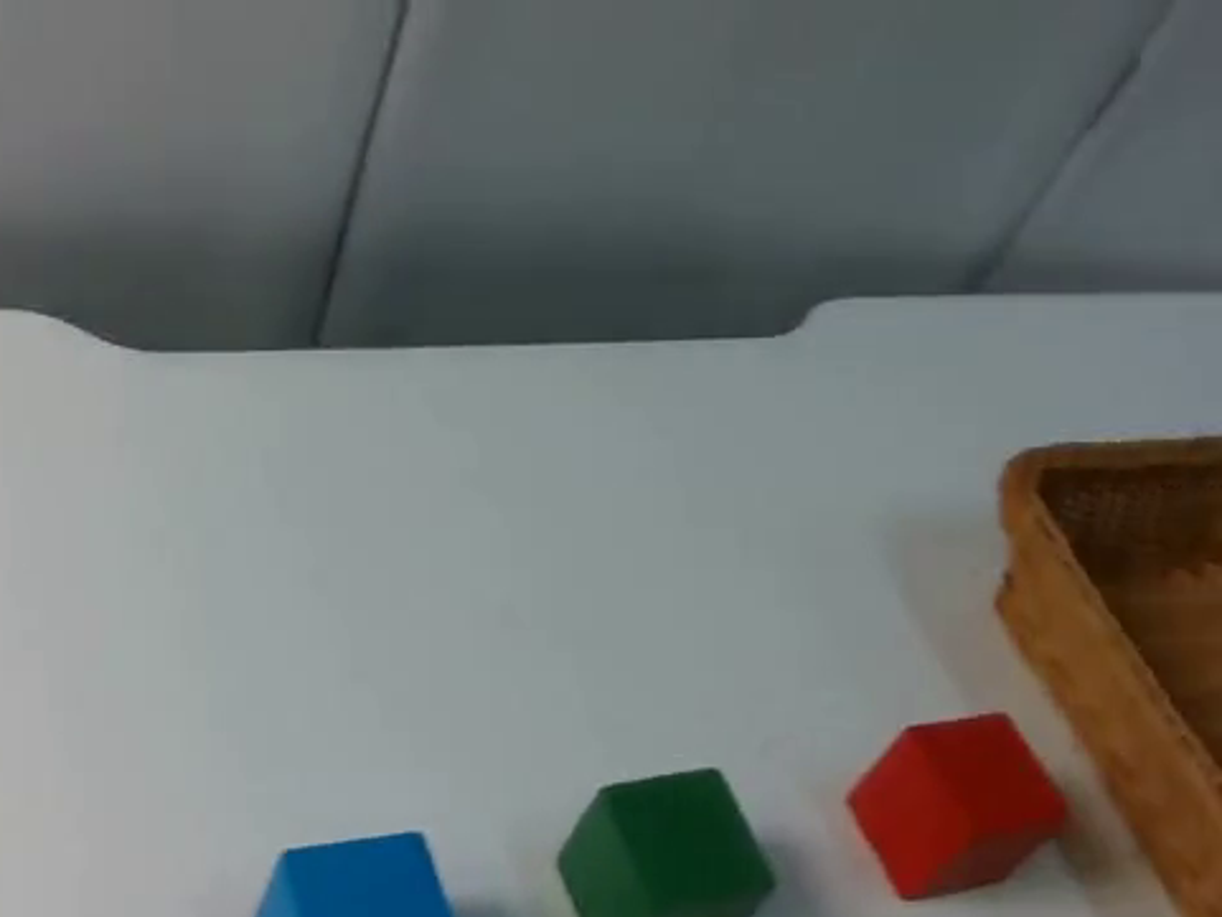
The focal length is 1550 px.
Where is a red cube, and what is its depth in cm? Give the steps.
Pixel: (959, 801)
Endpoints: (879, 856), (1030, 752)
Size in the image = sqrt((1030 - 879)^2 + (856 - 752)^2) = 183 px
Real size: about 6.8 cm
Depth = focal length * real size / size in the image = 1550 * 6.8 / 183 = 57.6 cm
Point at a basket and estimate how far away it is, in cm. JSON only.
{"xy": [1088, 501], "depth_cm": 71.1}
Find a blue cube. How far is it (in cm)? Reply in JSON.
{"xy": [354, 913], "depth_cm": 48.1}
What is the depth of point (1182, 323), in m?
0.92
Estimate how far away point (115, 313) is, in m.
0.77
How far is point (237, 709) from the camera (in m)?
0.59
